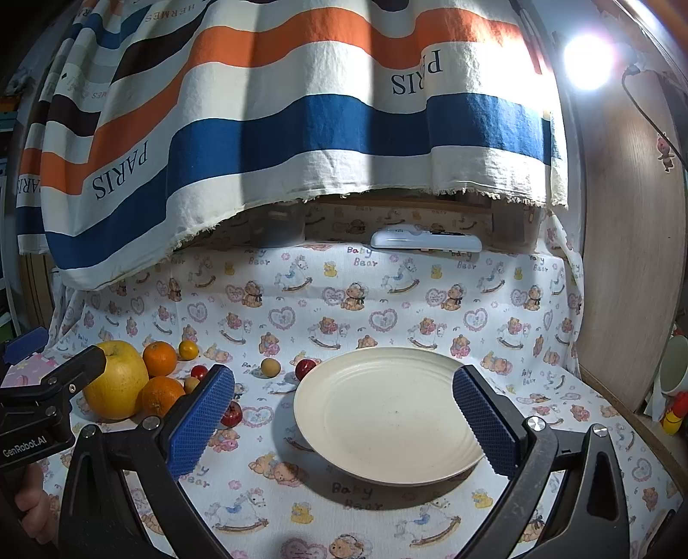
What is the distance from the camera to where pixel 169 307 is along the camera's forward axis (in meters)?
0.34

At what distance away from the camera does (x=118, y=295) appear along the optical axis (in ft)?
1.11

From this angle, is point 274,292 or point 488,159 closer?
point 488,159

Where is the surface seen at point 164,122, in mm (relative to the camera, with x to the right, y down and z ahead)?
(-227, -211, 224)

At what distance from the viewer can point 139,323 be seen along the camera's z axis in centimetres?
34.7

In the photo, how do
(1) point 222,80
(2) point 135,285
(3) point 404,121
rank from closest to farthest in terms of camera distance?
(1) point 222,80, (3) point 404,121, (2) point 135,285

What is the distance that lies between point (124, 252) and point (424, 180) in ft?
1.38

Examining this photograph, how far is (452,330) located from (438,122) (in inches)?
10.54

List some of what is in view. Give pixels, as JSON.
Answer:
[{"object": "wooden wall", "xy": [632, 258]}, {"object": "apple", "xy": [118, 379]}, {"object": "cup", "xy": [675, 366]}]

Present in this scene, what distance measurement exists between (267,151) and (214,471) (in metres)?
0.32

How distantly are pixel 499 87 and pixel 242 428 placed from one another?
44.9 cm

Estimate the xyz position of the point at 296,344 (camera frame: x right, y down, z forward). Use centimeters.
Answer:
(-6.3, 7.3, 34.7)

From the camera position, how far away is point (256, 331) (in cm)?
34.7

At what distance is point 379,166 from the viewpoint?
12.31 inches

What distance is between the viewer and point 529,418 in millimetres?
61

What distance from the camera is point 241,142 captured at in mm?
246

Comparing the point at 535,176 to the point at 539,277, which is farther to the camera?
the point at 539,277

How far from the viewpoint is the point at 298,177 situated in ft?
0.81
